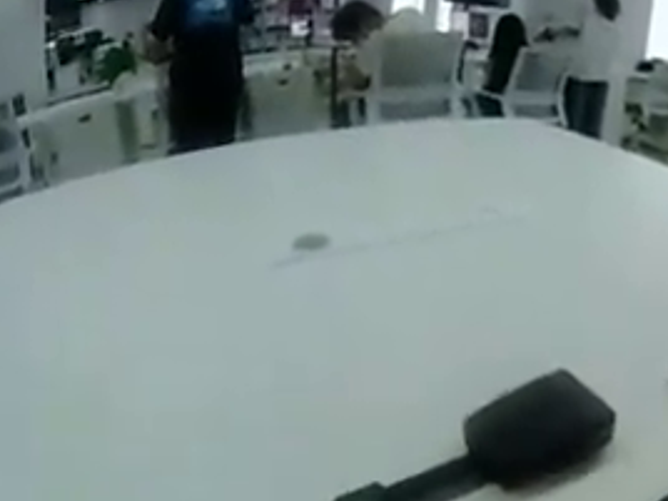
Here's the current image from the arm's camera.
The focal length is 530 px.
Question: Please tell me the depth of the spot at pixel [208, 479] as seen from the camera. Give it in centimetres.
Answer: Roughly 27.0 centimetres from the viewpoint.

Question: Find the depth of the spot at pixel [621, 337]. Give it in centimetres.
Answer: 35.5 centimetres, roughly.

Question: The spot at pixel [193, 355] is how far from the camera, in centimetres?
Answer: The camera is 38.4 centimetres from the spot at pixel [193, 355].

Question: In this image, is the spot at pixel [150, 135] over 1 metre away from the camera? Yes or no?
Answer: Yes.

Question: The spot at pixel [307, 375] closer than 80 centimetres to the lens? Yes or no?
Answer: Yes.

